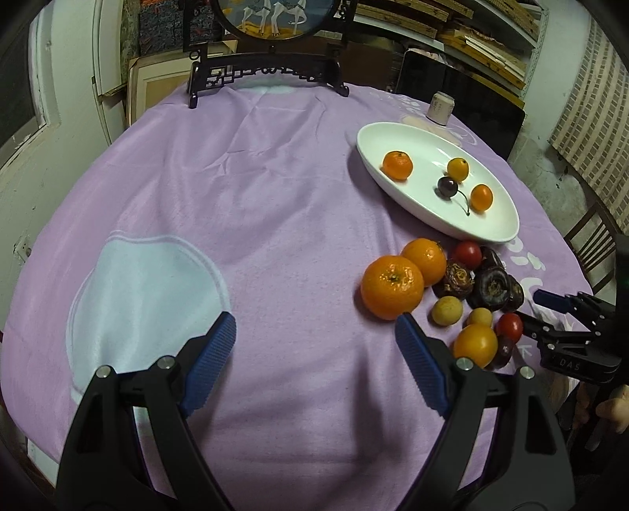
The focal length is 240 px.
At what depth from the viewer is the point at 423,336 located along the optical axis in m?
0.089

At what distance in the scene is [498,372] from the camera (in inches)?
5.61

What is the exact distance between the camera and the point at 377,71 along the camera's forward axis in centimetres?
98.7

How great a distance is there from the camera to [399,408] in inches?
4.76

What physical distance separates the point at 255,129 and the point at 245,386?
1.049 ft

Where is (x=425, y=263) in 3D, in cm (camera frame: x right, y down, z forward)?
(8.3, 1.0, 16.7)

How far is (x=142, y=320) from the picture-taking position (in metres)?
0.128

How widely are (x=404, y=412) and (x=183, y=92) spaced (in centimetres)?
68.3

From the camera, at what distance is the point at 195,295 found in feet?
0.483

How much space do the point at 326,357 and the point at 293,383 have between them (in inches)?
1.08

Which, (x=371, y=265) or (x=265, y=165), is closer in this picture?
(x=371, y=265)

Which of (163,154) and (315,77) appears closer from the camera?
(163,154)

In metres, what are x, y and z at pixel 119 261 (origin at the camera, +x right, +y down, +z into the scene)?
(-0.158, 0.009, 0.149)

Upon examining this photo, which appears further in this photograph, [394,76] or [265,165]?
[394,76]

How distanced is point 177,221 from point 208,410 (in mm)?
153

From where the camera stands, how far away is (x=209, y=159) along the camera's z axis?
25.3 cm

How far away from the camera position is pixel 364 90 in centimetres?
60.0

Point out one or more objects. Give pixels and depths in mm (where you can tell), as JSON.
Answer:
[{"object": "small pale cup", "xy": [440, 107], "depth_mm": 503}, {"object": "chair", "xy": [594, 236]}, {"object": "cherry", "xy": [447, 186], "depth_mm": 261}, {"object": "purple cloth", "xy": [275, 196], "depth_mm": 225}, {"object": "white oval plate", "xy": [491, 224], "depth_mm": 263}, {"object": "mandarin", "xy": [397, 165], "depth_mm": 261}]
